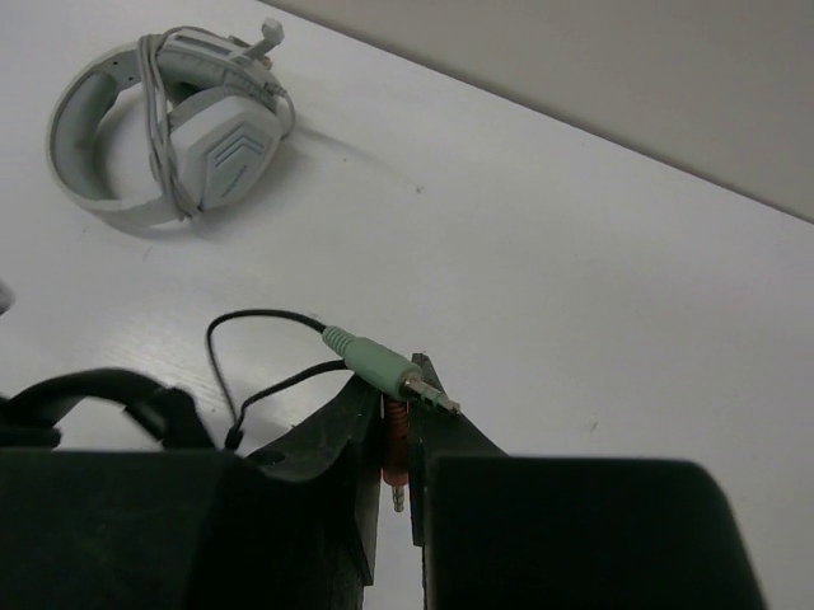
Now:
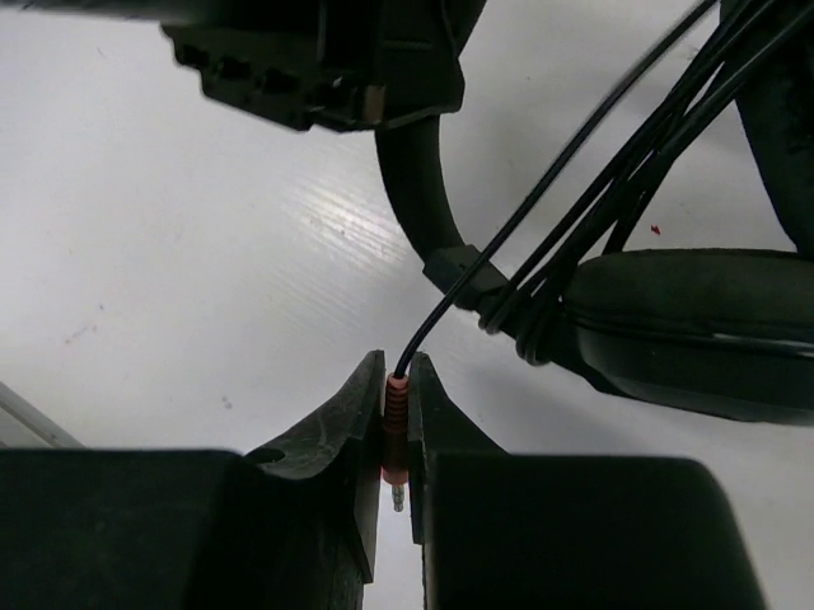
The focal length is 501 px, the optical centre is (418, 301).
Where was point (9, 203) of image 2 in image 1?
out of view
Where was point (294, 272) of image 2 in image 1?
hidden
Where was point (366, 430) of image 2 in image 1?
on the gripper
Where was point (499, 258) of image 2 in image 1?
hidden
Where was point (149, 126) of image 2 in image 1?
out of view
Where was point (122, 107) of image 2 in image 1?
out of view
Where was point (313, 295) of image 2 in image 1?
hidden
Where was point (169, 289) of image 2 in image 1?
out of view
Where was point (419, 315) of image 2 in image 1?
hidden
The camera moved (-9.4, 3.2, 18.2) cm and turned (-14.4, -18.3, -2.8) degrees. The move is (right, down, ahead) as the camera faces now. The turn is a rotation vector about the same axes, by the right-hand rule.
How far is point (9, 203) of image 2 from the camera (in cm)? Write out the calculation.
Match in image 1: out of view, so can't triangulate
Depth by eye ≈ 36.5 cm
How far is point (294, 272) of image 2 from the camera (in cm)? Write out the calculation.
Match in image 1: hidden, so can't triangulate
Depth by eye ≈ 31.1 cm
